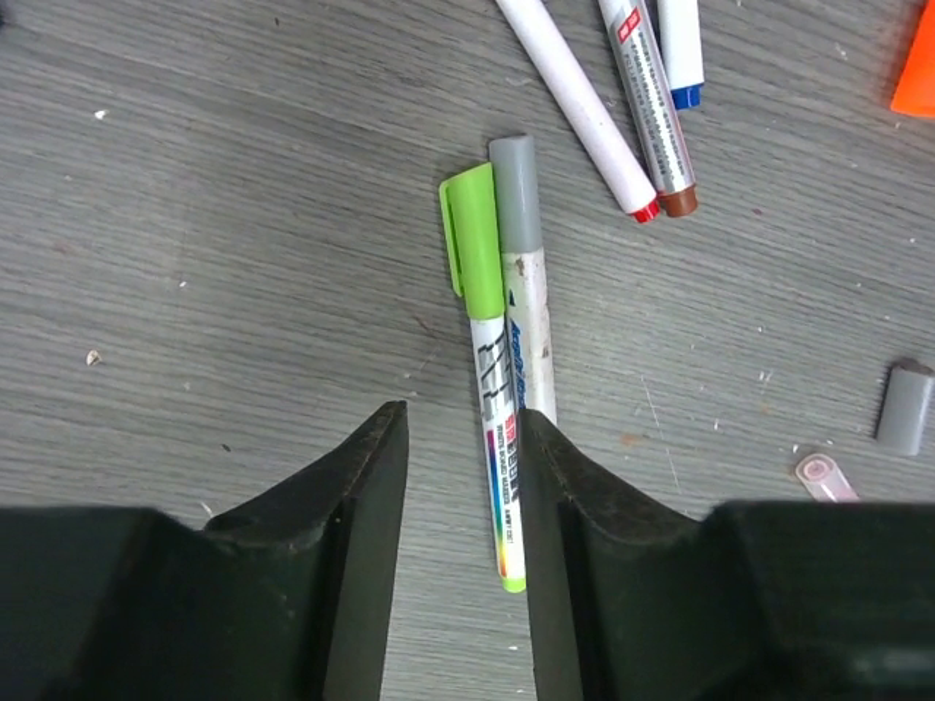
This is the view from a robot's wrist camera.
I'd like to know the width of the lime green cap at (x=469, y=203).
(A) 110 millimetres (B) 29 millimetres (C) 56 millimetres (D) 15 millimetres
(D) 15 millimetres
How long is the lime green cap at (x=469, y=203)?
(A) 168 millimetres (B) 83 millimetres (C) 20 millimetres (D) 41 millimetres
(D) 41 millimetres
distance from the lime green cap at (x=469, y=203) to the white pen at (x=512, y=154) in millimetres?
17 millimetres
How far back from the lens is the lime green cap at (x=469, y=203)?
(A) 151 millimetres (B) 250 millimetres (C) 91 millimetres (D) 55 millimetres
(A) 151 millimetres
